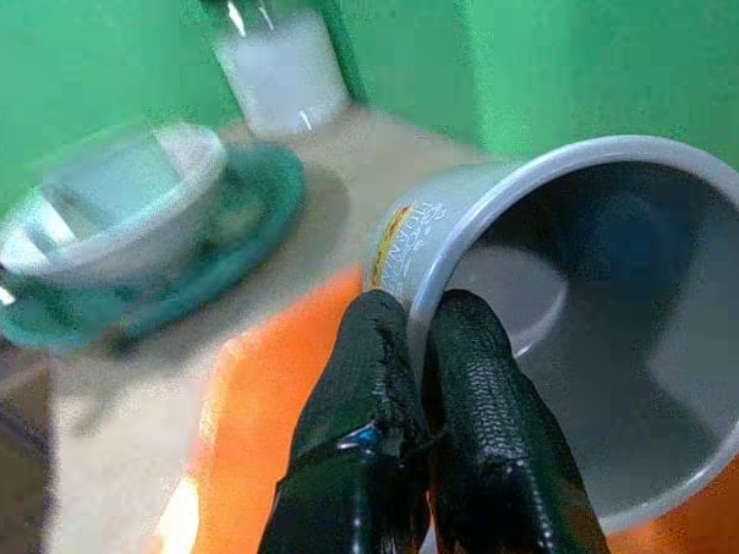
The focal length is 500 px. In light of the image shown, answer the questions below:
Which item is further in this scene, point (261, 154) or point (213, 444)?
point (261, 154)

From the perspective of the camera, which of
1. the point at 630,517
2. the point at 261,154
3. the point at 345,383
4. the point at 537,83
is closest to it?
the point at 345,383

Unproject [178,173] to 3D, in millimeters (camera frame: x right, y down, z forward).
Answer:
(-134, -73, 347)

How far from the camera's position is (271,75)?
16.81 inches

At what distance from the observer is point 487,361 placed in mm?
70

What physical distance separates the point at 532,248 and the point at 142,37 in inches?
18.39

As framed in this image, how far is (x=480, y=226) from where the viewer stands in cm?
8.4

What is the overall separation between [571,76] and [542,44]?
2.1 cm

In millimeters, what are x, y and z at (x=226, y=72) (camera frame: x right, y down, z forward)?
(-127, -183, 443)

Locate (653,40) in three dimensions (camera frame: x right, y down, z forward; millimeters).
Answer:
(105, -87, 180)

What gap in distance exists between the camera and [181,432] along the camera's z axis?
10.37 inches

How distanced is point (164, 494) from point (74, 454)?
7.6cm

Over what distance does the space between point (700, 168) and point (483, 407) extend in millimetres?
54

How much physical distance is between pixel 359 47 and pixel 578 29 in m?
0.234

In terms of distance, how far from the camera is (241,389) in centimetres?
19.3

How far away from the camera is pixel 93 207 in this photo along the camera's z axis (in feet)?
0.957

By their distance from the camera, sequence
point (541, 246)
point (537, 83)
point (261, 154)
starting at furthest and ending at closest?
point (261, 154), point (537, 83), point (541, 246)

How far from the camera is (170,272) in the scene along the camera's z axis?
12.86 inches

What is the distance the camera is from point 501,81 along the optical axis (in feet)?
0.884

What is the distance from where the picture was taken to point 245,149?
1.517ft

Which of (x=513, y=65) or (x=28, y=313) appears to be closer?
(x=513, y=65)

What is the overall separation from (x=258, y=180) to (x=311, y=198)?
0.047 metres

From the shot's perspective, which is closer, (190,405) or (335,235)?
(190,405)
